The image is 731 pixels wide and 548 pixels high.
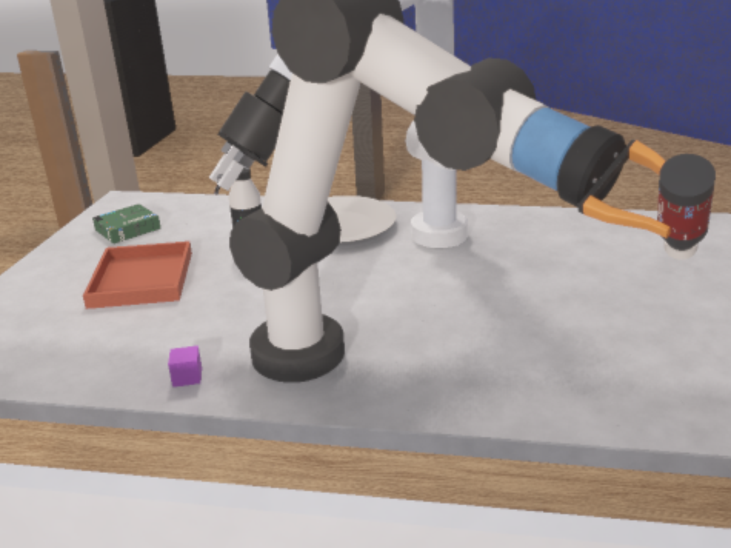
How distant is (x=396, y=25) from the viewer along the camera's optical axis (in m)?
0.748

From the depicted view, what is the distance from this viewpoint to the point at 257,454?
6.630 ft

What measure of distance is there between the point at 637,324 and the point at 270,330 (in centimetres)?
50.2

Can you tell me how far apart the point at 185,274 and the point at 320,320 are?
341mm

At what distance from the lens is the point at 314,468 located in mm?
1962

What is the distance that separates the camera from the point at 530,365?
975 millimetres

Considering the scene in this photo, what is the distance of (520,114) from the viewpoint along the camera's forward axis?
717mm

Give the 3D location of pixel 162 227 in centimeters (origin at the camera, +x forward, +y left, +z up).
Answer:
(141.3, 36.7, 8.6)

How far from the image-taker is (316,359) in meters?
0.960

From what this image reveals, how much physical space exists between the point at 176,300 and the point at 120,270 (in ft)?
0.498

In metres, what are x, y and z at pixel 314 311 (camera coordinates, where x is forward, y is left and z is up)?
(0.966, 0.063, -0.047)

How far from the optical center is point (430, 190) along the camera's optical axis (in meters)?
1.252

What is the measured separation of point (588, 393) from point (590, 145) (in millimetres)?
364

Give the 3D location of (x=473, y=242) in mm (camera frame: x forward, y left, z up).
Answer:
(1295, -184, 54)

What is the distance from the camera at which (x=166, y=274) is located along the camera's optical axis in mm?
1241

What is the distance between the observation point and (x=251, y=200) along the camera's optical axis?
124.9 cm

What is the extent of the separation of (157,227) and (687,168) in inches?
39.88
